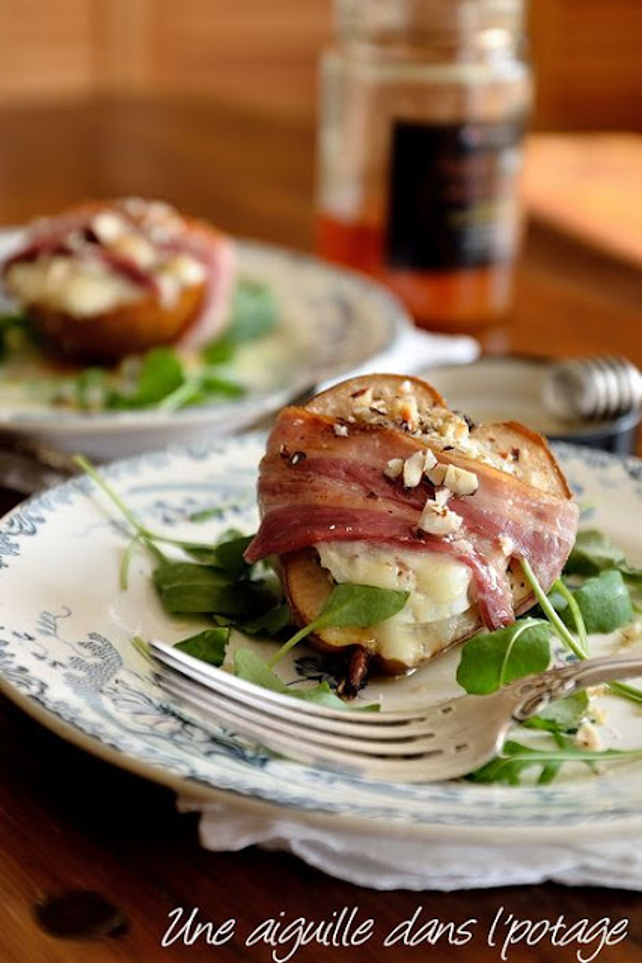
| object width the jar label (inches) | 2 |
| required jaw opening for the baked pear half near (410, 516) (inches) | 3 |
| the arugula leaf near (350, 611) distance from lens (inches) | 18 |
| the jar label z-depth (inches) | 32 |
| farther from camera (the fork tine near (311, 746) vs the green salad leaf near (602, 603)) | green salad leaf |
